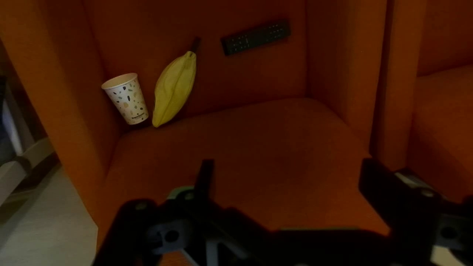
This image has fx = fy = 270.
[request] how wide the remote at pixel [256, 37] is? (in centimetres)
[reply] approx. 5 cm
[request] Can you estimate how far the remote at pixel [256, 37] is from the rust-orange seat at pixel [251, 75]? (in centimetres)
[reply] approx. 10 cm
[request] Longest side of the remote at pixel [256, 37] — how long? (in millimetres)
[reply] approx. 182 mm
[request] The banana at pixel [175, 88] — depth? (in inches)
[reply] approx. 27 in
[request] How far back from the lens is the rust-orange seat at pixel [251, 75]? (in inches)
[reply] approx. 30 in
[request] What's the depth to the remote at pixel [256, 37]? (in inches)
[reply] approx. 28 in
